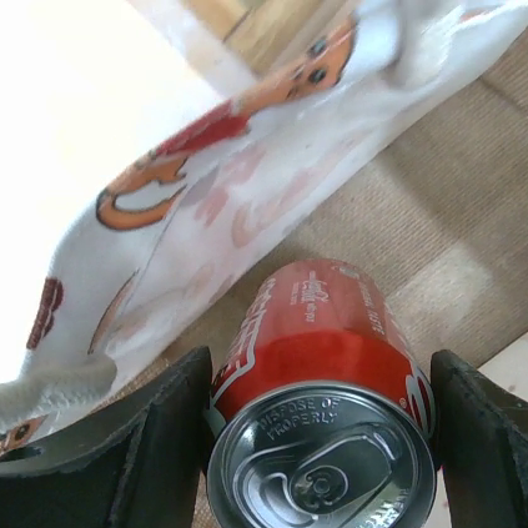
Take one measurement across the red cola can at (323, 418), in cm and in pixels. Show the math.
Actual size: about 5.6 cm
Opposite edges: (206, 418), (436, 418)
Size in pixels = 436 - 206 = 230 px
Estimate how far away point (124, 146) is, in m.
0.241
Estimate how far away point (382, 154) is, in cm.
22.9
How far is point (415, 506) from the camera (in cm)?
10.9
